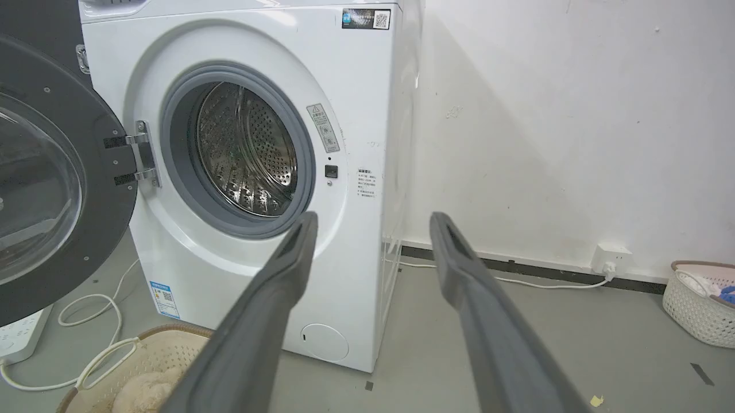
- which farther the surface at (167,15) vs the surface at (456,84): surface at (456,84)
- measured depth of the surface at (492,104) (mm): 837
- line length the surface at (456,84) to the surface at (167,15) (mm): 715
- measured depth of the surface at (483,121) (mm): 860
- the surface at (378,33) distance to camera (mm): 377
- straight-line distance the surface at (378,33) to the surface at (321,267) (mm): 403
